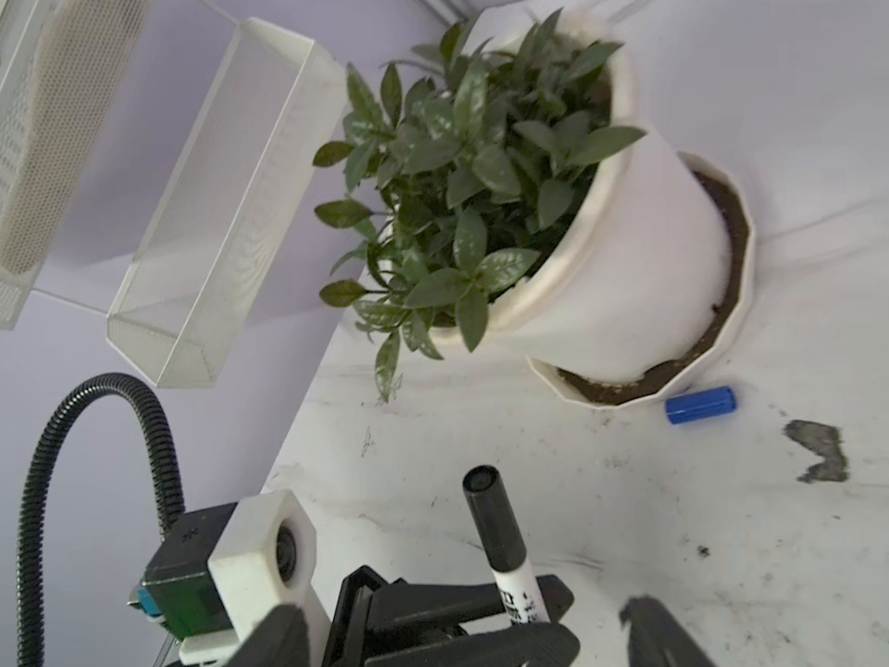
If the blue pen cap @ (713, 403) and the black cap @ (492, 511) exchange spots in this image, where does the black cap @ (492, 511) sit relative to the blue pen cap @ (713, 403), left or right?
right

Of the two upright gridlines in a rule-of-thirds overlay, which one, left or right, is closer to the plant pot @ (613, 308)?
right

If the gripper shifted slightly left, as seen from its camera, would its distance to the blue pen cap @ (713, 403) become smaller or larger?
larger

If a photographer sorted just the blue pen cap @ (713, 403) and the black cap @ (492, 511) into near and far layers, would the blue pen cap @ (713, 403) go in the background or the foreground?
the background

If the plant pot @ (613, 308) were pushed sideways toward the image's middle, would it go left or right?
left

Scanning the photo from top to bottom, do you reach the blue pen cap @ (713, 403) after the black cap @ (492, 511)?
no

